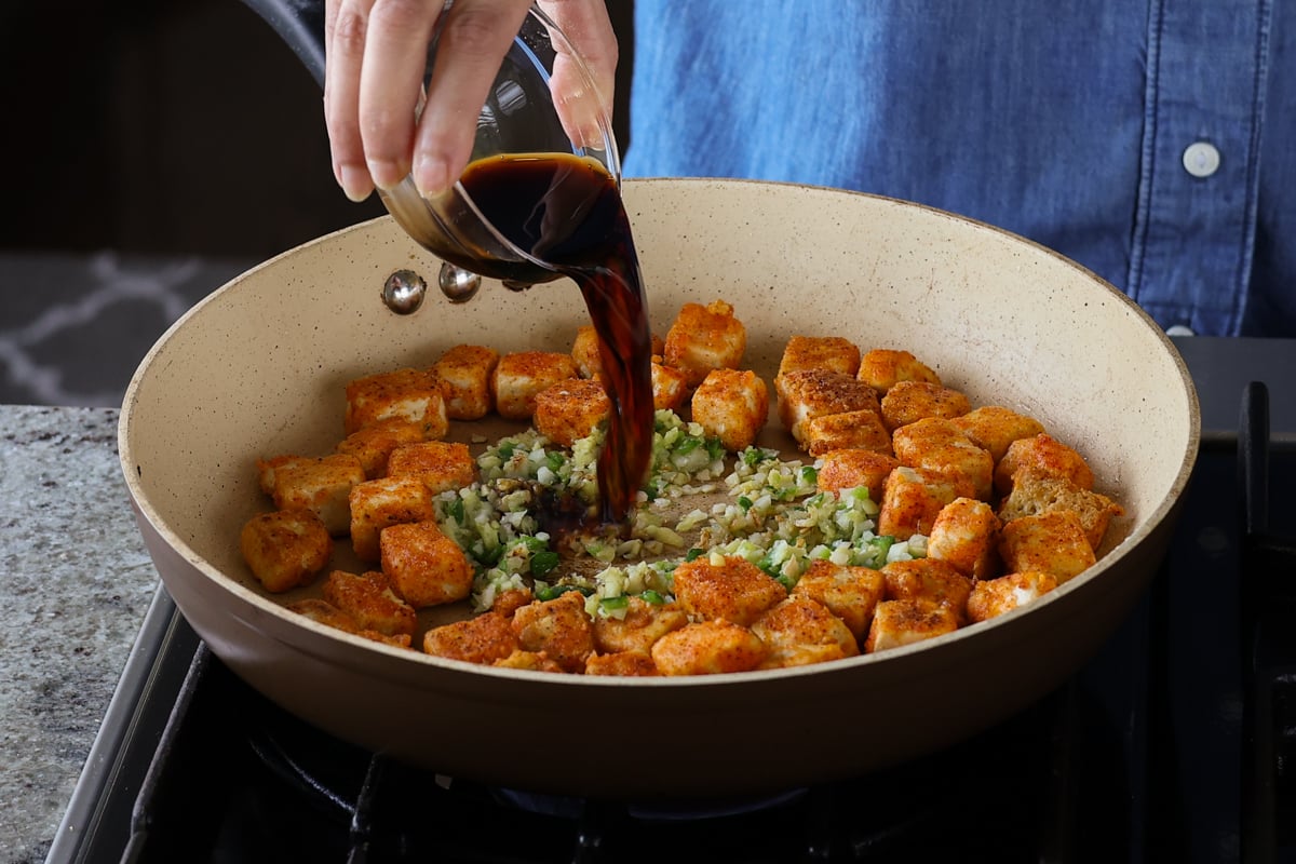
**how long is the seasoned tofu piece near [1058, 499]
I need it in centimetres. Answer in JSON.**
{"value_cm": 3.0}

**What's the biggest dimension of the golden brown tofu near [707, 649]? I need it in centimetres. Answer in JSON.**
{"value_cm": 2.6}

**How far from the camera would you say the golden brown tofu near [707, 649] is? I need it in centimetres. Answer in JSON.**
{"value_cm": 50.4}

